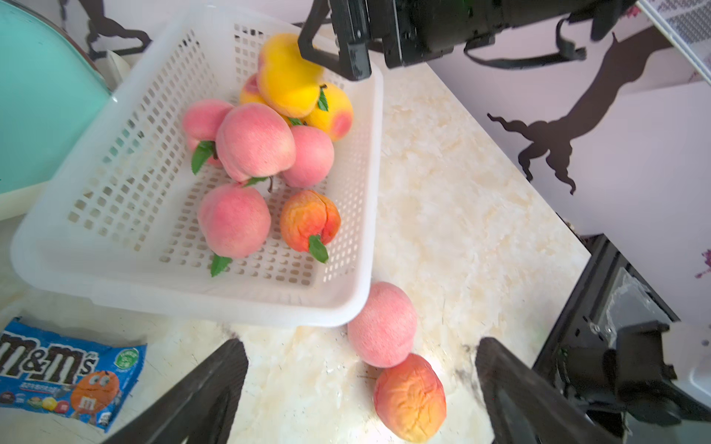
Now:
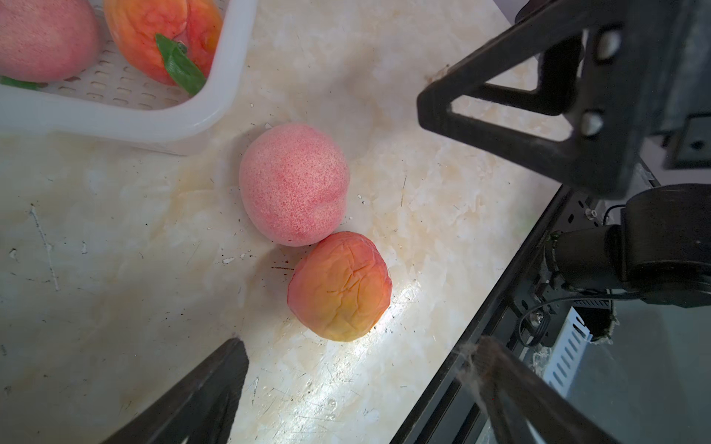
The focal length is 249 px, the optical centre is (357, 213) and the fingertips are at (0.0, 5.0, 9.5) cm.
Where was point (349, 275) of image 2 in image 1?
[422, 396]
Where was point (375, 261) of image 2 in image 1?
[437, 384]
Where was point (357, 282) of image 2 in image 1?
[428, 401]
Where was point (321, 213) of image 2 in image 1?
[402, 349]
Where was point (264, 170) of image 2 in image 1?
[372, 324]
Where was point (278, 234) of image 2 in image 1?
[374, 362]
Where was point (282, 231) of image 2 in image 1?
[378, 361]
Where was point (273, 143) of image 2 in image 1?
[376, 305]
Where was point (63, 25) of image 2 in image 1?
[260, 223]
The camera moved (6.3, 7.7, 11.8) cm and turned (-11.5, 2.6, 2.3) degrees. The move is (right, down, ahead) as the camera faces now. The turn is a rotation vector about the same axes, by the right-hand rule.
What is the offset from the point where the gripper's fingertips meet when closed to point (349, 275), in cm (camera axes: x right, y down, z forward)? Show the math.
Same point in image 1: (422, 396)
Lens distortion: small
With the camera's turn undone = (422, 396) rotated by (11.5, -2.6, -2.3) degrees = (409, 325)
Parallax in x = 409 - 349 = 60 px
Pixels from centre = 409 - 357 = 52 px
Depth = (focal length * move right - pixels from centre * move ahead) / parallax = (249 * 6.3 - 52 * 11.8) / 60 = (1568.7 - 613.6) / 60 = 955.1 / 60 = 15.9 cm
Right of the camera ≈ -0.5 cm
Down from the camera ≈ 3.7 cm
Offset = (right, down, depth) - fingertips = (-0.5, 3.7, 15.9) - (0.0, 5.0, 9.5) = (-0.5, -1.3, 6.4) cm
If I closed now, would that point be between the fingertips? no
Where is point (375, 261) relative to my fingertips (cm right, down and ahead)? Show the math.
Same point in image 1: (437, 384)
Lens distortion: small, but non-square pixels can throw off triangulation
Depth by eye ≈ 16.8 cm
Right of the camera ≈ 1.2 cm
Down from the camera ≈ 3.0 cm
Offset = (right, down, depth) - fingertips = (1.2, 3.0, 16.8) - (0.0, 5.0, 9.5) = (1.2, -2.0, 7.3) cm
If I closed now, would that point be between the fingertips? no
